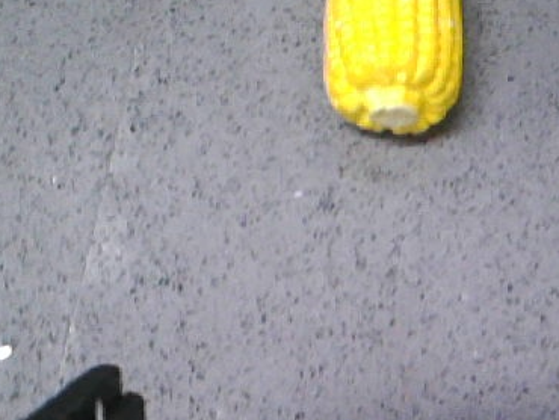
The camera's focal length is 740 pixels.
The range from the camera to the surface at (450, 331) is 25.1 cm.
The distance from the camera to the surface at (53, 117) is 30.8 cm.
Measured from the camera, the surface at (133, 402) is 11.4 cm away.
